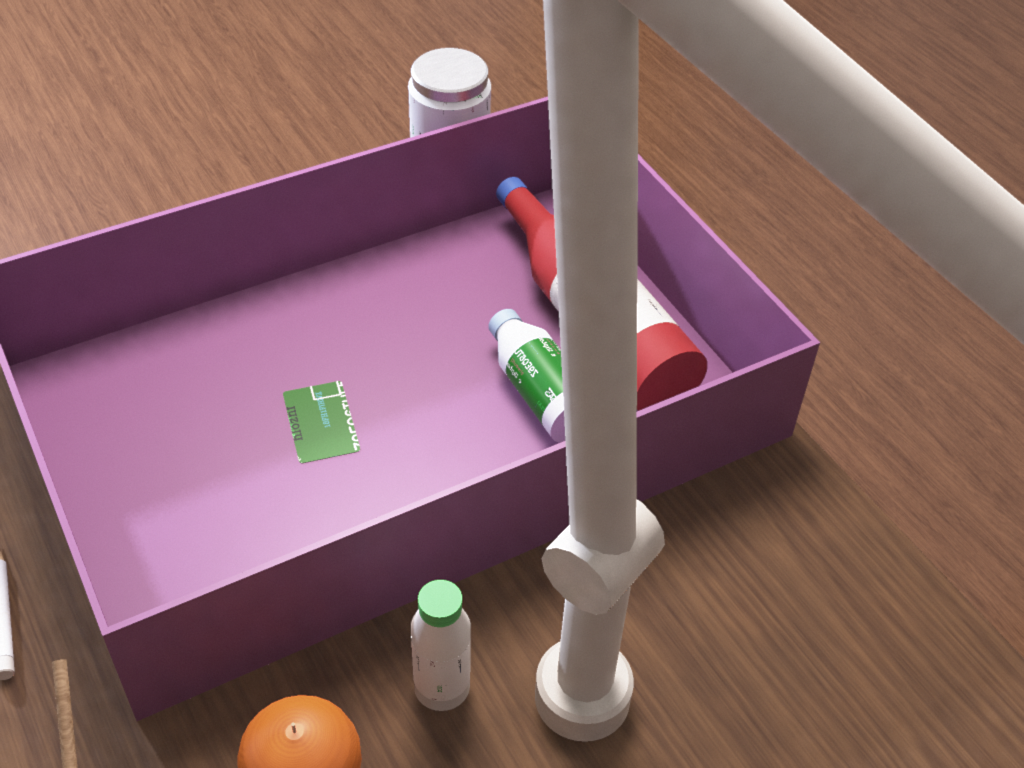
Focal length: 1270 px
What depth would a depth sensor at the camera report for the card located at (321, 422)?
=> Estimated at 1124 mm.
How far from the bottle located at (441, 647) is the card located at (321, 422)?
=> Around 310 mm, point to point.
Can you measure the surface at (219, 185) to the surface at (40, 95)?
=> Looks like 517 mm.
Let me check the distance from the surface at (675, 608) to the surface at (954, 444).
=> 1292 mm
